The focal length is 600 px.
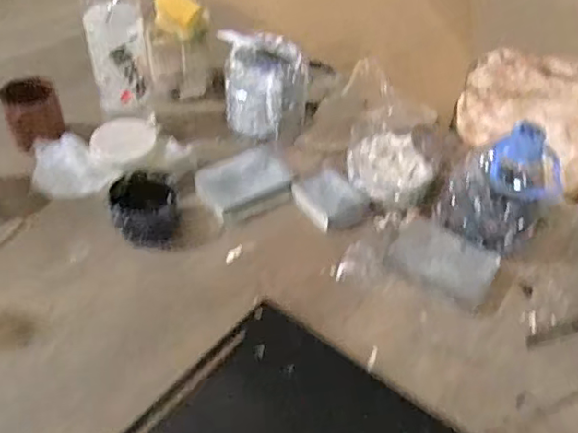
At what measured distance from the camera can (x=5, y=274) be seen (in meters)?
0.603

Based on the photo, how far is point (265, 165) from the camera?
0.688 m

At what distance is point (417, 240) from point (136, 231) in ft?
0.967

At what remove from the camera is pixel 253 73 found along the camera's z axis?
27.90 inches

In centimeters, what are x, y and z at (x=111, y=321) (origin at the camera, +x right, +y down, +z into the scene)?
(-16.9, 10.0, 56.4)

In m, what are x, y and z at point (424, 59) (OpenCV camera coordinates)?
(0.188, -0.219, 0.831)

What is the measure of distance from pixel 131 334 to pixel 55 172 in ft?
0.829

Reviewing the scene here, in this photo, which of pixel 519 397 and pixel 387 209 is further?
pixel 387 209

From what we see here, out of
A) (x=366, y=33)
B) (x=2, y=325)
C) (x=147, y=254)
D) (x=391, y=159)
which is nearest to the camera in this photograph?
(x=2, y=325)

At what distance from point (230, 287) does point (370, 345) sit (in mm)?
149

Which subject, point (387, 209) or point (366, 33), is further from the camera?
point (366, 33)

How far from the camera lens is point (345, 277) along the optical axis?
61.1 centimetres

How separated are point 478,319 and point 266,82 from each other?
358 millimetres

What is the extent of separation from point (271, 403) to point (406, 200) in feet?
0.930

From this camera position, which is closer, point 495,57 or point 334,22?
point 495,57

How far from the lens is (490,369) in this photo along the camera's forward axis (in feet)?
1.795

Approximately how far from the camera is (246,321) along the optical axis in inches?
21.62

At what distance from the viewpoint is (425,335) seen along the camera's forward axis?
56.7 cm

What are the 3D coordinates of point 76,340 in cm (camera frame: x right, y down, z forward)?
(-19.7, 11.5, 55.0)

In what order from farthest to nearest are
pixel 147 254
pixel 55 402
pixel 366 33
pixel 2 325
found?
pixel 366 33, pixel 147 254, pixel 2 325, pixel 55 402

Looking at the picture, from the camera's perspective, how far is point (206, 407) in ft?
1.630

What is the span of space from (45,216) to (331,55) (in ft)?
1.712

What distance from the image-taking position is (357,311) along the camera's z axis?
0.587 metres
